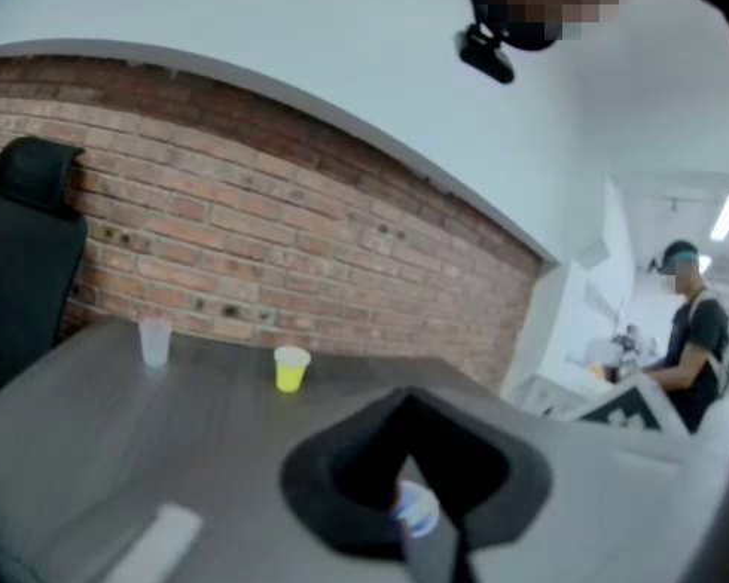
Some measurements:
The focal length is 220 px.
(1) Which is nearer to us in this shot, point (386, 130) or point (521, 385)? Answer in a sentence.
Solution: Looking at point (386, 130) and point (521, 385), what sits nearer the lens is point (386, 130).
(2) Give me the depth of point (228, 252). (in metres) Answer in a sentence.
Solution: Point (228, 252) appears at a camera distance of 0.551m.
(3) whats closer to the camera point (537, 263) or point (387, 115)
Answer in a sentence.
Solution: From the camera's viewpoint, the closer of point (537, 263) and point (387, 115) is point (387, 115).
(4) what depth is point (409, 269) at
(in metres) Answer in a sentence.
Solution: The z-distance from the camera to point (409, 269) is 0.757m.
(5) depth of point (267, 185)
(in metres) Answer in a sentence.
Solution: From the viewpoint of this photo, point (267, 185) is 0.546m away.
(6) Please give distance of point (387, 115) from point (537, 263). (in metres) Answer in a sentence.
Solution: Going straight from point (387, 115) to point (537, 263) covers 1.184m.
